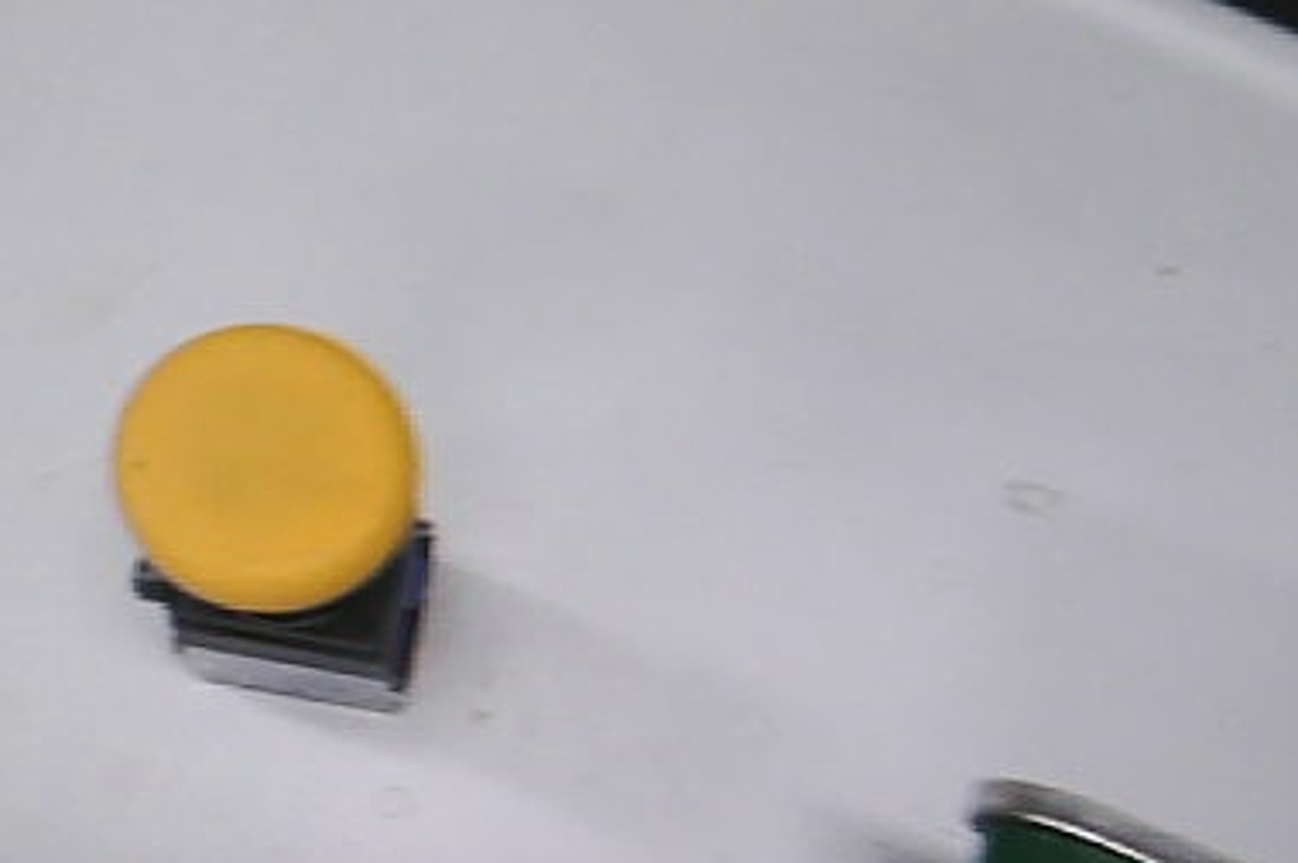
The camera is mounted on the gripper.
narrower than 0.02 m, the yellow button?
No.
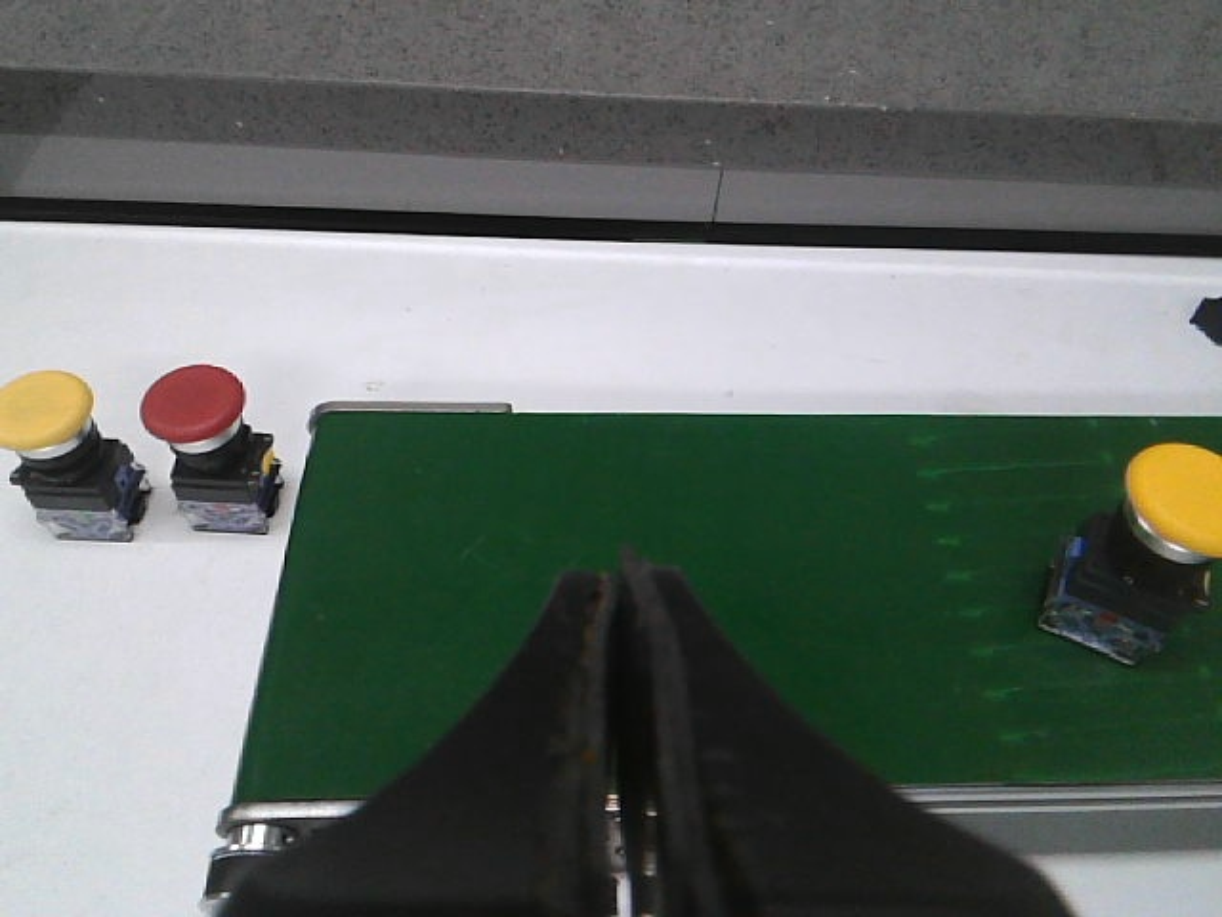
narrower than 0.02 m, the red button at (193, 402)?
No.
